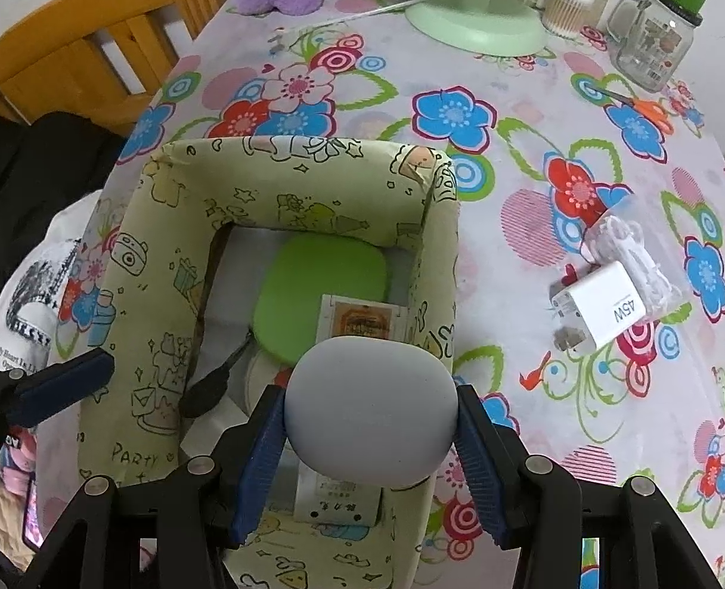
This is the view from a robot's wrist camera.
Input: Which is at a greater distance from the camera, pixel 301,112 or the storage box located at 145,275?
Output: pixel 301,112
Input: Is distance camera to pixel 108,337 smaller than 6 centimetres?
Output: no
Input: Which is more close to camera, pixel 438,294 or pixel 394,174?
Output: pixel 438,294
